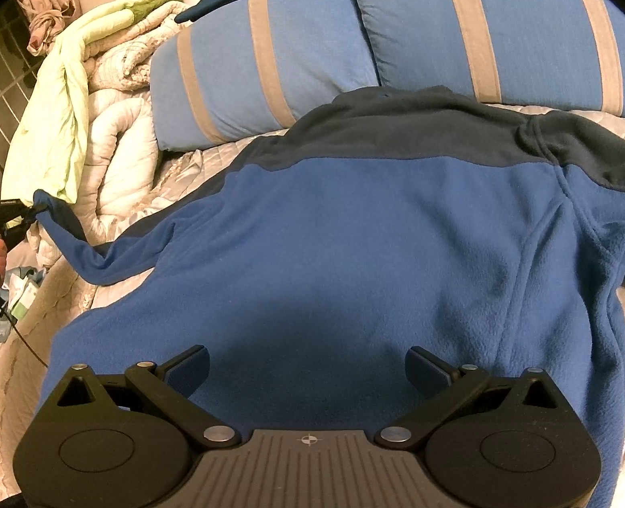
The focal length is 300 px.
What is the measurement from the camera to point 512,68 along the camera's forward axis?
0.967 feet

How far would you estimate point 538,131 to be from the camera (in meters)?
0.253

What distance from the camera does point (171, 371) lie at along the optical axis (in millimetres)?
88

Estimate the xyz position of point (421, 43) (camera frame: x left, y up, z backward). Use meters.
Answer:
(-0.163, 0.323, -0.351)

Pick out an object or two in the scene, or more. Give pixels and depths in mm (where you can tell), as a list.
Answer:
- quilted cream bedspread (30, 318)
- two-tone blue fleece pullover (352, 244): 257 mm
- sleeve (90, 252)
- grid-patterned wall (6, 83)

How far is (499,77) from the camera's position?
12.43 inches

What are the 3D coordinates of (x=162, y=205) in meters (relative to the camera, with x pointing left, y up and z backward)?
(0.321, 0.109, -0.584)

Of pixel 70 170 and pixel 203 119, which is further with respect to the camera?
pixel 203 119

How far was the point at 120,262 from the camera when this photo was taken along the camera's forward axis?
0.412 metres

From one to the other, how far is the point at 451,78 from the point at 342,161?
23.9cm

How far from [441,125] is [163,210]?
17.70 inches

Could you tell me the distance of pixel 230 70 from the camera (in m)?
0.511

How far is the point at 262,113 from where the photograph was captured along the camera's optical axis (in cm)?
55.5

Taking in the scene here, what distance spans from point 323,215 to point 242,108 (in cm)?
40.7

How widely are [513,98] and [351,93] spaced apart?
251mm

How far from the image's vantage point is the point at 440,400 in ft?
0.216

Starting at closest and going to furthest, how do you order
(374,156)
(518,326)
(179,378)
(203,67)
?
(179,378)
(518,326)
(374,156)
(203,67)

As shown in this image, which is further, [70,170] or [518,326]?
[70,170]
